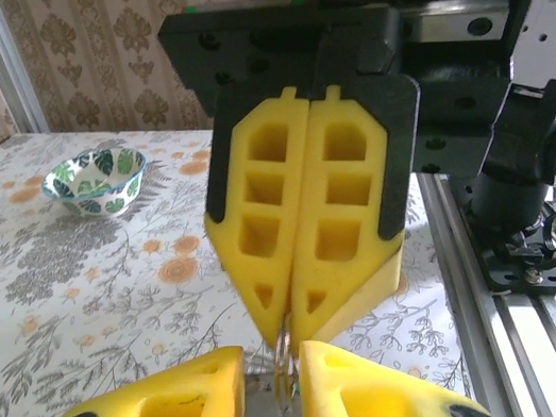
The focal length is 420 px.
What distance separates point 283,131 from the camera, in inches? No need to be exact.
4
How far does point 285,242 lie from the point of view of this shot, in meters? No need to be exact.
0.10
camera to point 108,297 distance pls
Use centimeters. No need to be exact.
39
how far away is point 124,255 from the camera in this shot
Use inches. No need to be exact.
17
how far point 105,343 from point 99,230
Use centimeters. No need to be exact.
18
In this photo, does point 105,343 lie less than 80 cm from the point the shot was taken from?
yes
